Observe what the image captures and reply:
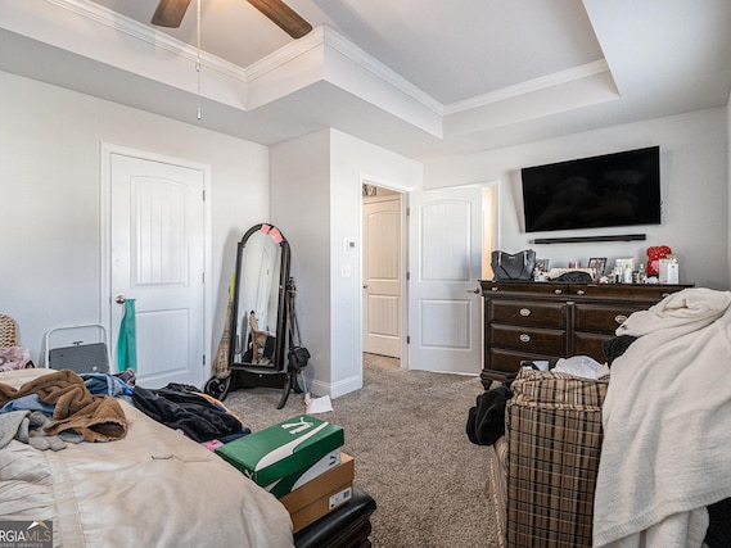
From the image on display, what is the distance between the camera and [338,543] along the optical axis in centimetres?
113

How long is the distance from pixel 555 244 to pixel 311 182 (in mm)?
2456

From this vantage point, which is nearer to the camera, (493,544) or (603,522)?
(603,522)

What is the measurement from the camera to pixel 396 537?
169cm

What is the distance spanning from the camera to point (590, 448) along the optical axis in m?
1.11

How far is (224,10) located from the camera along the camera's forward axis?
2.44m

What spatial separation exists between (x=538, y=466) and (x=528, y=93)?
3167 millimetres

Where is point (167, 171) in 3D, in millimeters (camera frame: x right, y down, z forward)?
(-1702, -887, 3465)

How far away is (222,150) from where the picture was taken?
3.84m

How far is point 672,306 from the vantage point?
1.27 metres

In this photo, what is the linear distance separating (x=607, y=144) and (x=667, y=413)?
3.32 metres

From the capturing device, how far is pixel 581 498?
45.0 inches

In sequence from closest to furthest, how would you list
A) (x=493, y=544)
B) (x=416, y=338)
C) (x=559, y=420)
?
(x=559, y=420) → (x=493, y=544) → (x=416, y=338)

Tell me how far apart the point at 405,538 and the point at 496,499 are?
437 millimetres

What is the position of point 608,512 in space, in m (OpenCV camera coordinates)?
(0.65, 0.64, 1.02)

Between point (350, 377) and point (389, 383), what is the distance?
0.48 meters

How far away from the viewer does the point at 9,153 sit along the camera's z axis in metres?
2.71

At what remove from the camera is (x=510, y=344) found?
3.47 m

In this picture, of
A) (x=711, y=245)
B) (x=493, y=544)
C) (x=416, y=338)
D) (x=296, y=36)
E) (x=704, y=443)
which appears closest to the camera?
(x=704, y=443)

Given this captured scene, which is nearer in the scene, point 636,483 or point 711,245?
point 636,483

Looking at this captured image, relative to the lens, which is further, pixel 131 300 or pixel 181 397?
pixel 131 300

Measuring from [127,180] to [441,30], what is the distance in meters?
2.65

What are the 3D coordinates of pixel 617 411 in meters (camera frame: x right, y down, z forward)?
(0.69, 0.38, 1.05)
